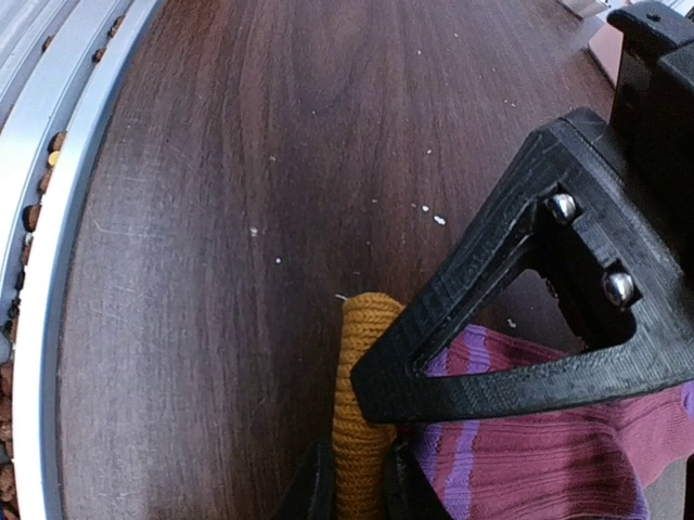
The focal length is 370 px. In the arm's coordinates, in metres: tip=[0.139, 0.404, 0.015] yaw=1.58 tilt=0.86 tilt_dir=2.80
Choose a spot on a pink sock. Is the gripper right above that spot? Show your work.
Pink sock: pixel (583, 460)
Going straight down, the gripper lands at: (358, 454)
Error right in the picture: about 0.104 m
Error up in the picture: about -0.021 m
Picture right, in the arm's axes = (cos(yaw), sin(yaw)) = (cos(1.58), sin(1.58)) = (-0.009, 1.000)
Picture up, in the arm's axes = (-sin(yaw), cos(yaw)) = (-1.000, -0.009)
Move = error right * picture right + error up * picture up = 0.104 * (-0.009, 1.000) + (-0.021) * (-1.000, -0.009) = (0.020, 0.104) m
Goal = tip + move = (0.139, 0.404) + (0.020, 0.104) = (0.159, 0.508) m
Distance to move = sqrt(0.020^2 + 0.104^2) = 0.106 m
Lined up (within 0.02 m)? 0.106 >= 0.02, so no
